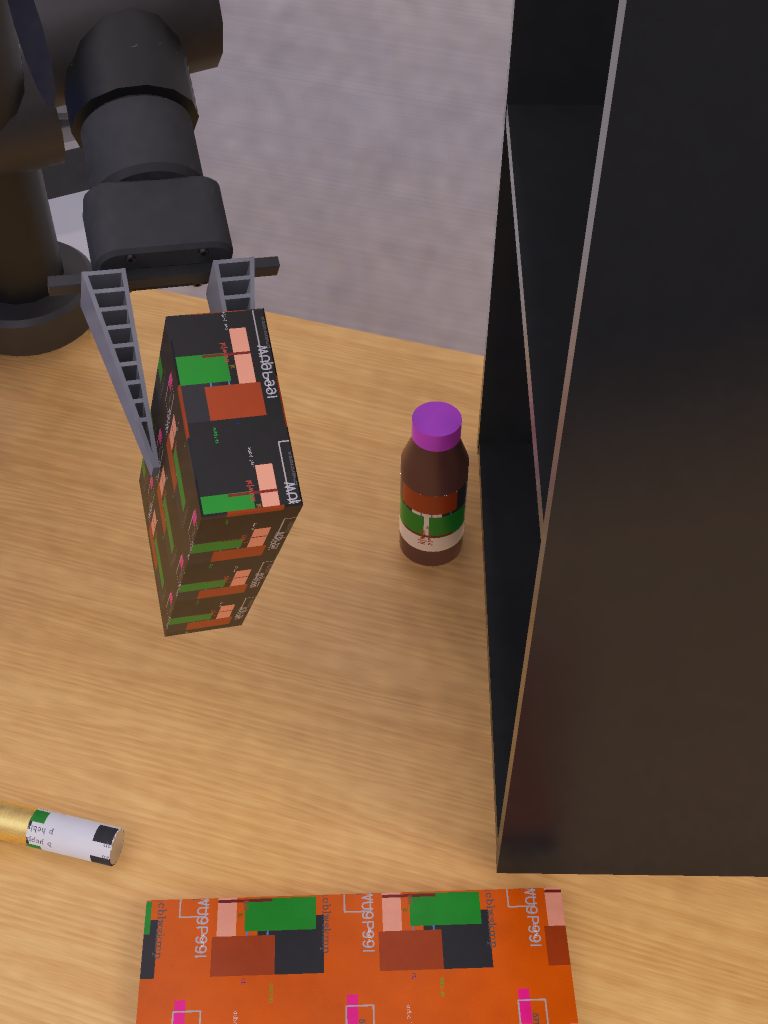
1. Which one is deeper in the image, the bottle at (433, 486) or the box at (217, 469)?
The farther one is the bottle.
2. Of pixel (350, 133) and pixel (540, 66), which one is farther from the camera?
Pixel (350, 133) is deeper.
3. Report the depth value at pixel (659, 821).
I'd estimate 68.3cm.
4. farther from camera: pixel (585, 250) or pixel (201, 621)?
Pixel (201, 621) is further away.
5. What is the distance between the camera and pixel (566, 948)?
Roughly 68.5cm.
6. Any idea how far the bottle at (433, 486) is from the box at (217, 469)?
~32.3cm
